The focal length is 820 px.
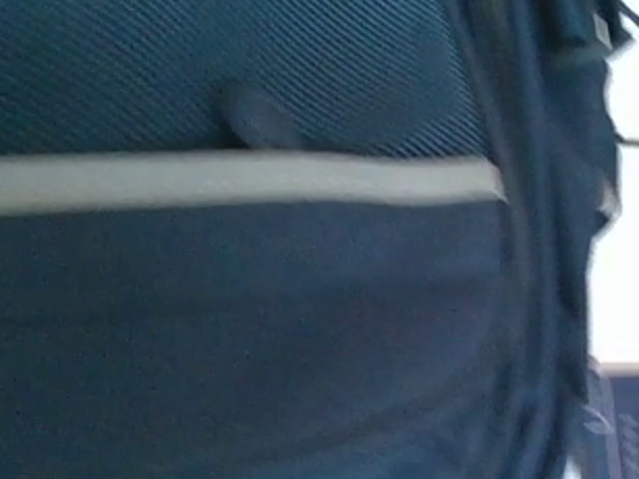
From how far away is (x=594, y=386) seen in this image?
0.266 m

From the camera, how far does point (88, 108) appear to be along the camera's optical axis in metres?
0.168

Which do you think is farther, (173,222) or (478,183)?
(478,183)

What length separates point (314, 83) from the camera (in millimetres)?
191

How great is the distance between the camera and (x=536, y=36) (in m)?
0.246

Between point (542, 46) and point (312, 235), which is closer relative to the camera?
point (312, 235)

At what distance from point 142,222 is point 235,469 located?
0.162ft

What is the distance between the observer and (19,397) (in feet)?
0.475

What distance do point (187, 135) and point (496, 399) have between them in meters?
0.092

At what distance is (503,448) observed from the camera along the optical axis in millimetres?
194

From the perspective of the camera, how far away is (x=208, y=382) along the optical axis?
0.513 ft

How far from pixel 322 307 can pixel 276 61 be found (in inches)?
2.26

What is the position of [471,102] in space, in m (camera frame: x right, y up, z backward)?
(0.038, 0.034, -0.206)

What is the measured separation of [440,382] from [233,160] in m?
0.063

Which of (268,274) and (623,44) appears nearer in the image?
(268,274)

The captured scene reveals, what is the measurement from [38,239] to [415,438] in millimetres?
83

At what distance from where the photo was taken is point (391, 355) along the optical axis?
171 millimetres

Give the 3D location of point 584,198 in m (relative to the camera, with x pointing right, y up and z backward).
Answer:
(0.077, 0.013, -0.235)

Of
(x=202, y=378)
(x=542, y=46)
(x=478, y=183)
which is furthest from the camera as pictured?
(x=542, y=46)

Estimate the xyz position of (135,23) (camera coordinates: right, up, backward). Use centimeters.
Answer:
(-3.6, 4.2, -17.8)

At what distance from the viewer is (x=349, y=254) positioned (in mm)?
175

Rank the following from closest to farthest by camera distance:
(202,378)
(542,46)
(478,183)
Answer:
(202,378), (478,183), (542,46)

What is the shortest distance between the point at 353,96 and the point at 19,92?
69 millimetres
